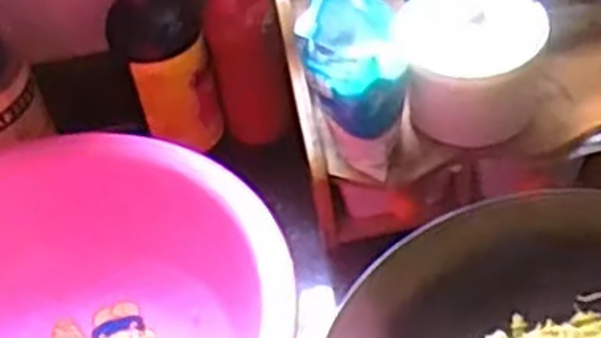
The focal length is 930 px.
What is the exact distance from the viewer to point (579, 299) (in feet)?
1.99

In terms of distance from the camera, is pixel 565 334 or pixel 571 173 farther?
pixel 571 173

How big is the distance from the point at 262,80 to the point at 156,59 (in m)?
0.09

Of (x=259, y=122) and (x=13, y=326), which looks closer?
(x=13, y=326)

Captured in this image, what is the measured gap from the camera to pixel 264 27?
2.315 ft

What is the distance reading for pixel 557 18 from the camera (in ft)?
2.31

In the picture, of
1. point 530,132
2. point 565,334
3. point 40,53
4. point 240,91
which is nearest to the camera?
point 565,334

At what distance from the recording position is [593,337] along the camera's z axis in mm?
583

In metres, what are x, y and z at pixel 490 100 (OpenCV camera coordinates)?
(0.126, -0.045, 0.608)

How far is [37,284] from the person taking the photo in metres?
0.67

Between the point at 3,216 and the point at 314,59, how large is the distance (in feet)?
0.81

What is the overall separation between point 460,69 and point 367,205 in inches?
5.76

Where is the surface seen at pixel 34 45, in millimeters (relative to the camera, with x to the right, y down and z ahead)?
(-243, -113, 866)

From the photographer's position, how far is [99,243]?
0.68 metres

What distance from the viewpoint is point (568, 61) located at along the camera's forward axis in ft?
2.25

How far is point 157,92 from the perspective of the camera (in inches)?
27.86

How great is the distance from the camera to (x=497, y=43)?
1.956 feet

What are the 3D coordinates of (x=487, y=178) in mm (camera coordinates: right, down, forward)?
(138, 7, 681)

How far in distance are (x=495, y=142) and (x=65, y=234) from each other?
30.9cm

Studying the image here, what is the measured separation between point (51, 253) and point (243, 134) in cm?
17.9

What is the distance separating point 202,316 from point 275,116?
0.579 feet

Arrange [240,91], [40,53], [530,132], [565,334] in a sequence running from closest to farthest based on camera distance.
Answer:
[565,334]
[530,132]
[240,91]
[40,53]

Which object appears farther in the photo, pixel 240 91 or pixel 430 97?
pixel 240 91
